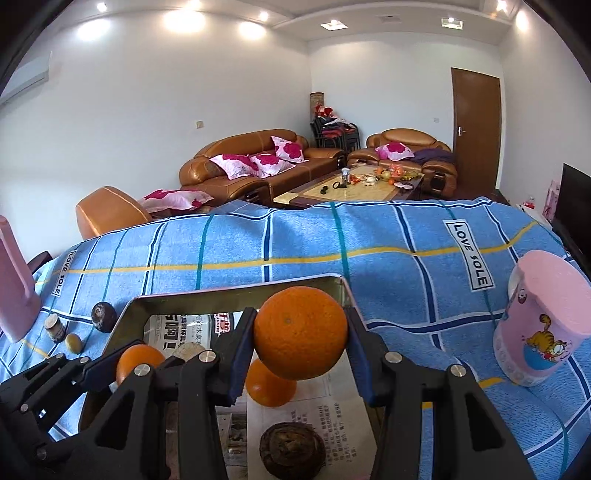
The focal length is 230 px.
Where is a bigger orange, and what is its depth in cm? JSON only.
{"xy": [300, 327], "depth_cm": 9.3}
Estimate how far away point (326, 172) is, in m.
2.778
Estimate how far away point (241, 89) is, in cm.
239.5
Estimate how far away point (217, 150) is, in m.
2.180
